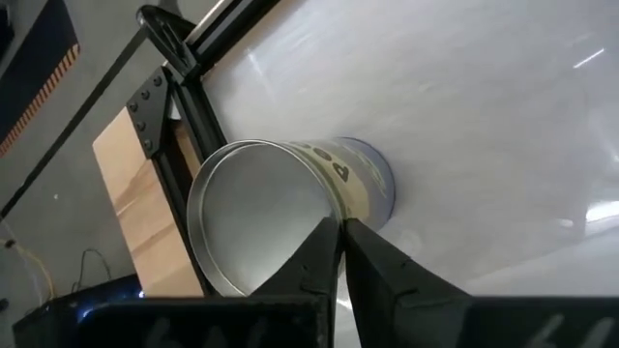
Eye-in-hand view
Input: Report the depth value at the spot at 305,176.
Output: 115 millimetres
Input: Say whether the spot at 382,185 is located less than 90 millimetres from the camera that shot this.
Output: no
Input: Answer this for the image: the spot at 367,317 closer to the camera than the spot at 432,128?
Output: yes
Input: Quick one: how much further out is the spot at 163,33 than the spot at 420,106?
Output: 55 millimetres
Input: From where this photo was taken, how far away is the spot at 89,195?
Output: 1828 millimetres
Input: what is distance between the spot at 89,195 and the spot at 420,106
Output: 2148 millimetres
